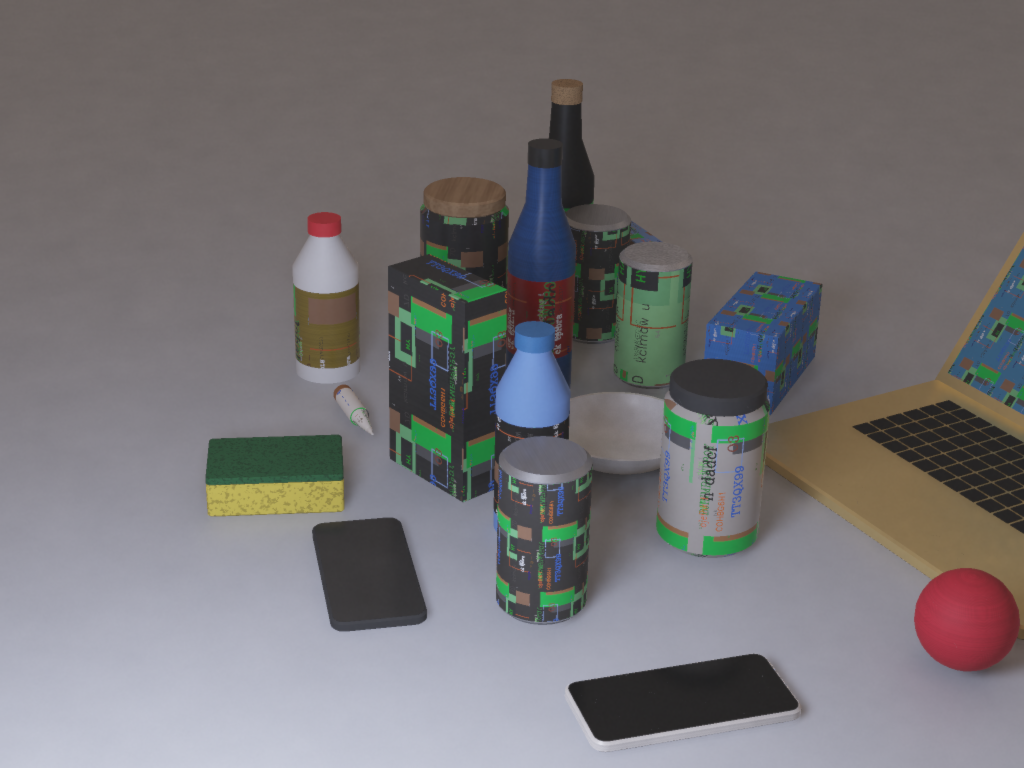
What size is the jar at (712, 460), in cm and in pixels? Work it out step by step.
Real size ≈ 15.1 cm
Edge pixels: (706, 557), (720, 359)
Size in the image = sqrt((720 - 706)^2 + (557 - 359)^2) = 198 px
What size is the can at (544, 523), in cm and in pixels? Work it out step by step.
Real size ≈ 13.4 cm
Edge pixels: (542, 624), (546, 436)
Size in the image = sqrt((546 - 542)^2 + (624 - 436)^2) = 188 px
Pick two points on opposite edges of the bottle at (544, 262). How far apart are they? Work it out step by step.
Real size ≈ 6.0 cm
Edge pixels: (508, 261), (575, 263)
Size in the image = sqrt((575 - 508)^2 + (263 - 261)^2) = 67 px
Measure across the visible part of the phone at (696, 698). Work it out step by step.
Real size ≈ 14.7 cm
Edge pixels: (577, 719), (785, 684)
Size in the image = sqrt((785 - 577)^2 + (719 - 684)^2) = 211 px
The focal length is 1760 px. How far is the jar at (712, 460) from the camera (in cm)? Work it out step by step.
Depth = focal length * real size / size in the image = 1760 * 15.1 / 198 = 134.2 cm
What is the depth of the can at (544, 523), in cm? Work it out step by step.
Depth = focal length * real size / size in the image = 1760 * 13.4 / 188 = 125.4 cm
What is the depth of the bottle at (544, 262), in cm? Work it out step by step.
Depth = focal length * real size / size in the image = 1760 * 6.0 / 67 = 157.6 cm
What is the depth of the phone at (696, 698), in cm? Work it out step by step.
Depth = focal length * real size / size in the image = 1760 * 14.7 / 211 = 122.6 cm
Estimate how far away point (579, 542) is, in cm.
123.8
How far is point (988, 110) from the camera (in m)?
2.430
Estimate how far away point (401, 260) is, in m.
1.883
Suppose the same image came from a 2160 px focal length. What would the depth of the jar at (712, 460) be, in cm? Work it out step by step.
Depth = focal length * real size / size in the image = 2160 * 15.1 / 198 = 164.7 cm
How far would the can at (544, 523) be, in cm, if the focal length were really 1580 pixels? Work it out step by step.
Depth = focal length * real size / size in the image = 1580 * 13.4 / 188 = 112.6 cm
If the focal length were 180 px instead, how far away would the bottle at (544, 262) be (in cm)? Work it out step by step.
Depth = focal length * real size / size in the image = 180 * 6.0 / 67 = 16.1 cm
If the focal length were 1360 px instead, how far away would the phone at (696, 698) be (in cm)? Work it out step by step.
Depth = focal length * real size / size in the image = 1360 * 14.7 / 211 = 94.7 cm
